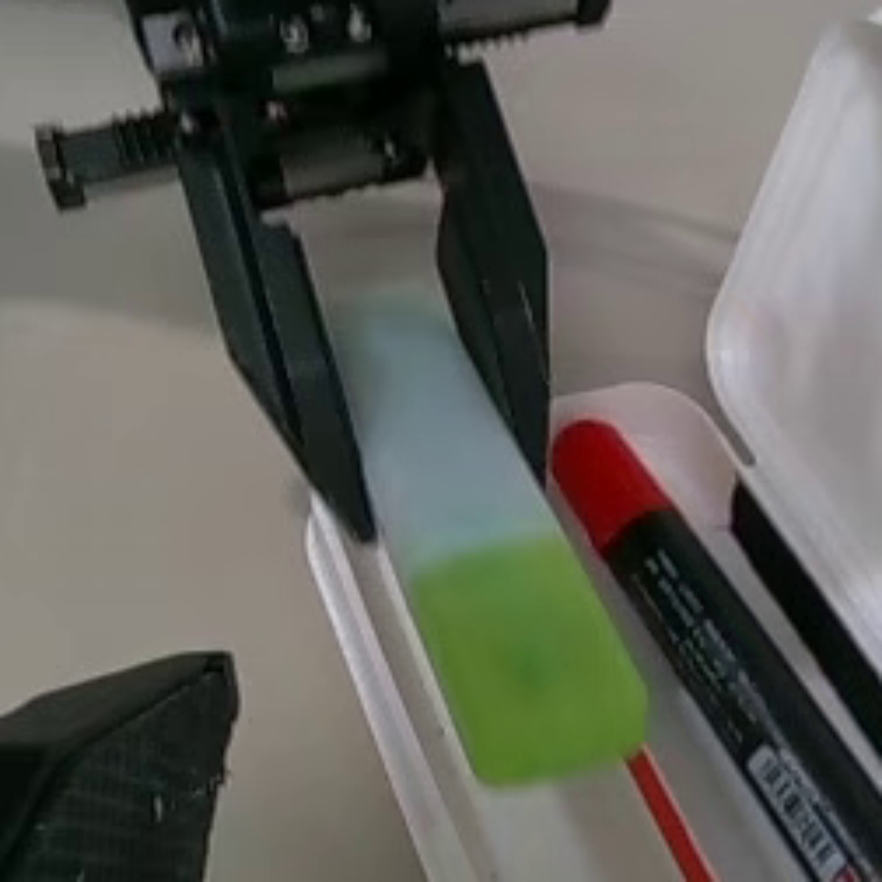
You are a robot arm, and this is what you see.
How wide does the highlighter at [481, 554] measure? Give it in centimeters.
2.6 centimeters

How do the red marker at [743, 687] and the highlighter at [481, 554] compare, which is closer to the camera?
the highlighter

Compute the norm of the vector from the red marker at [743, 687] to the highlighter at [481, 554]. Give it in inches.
2.5 inches

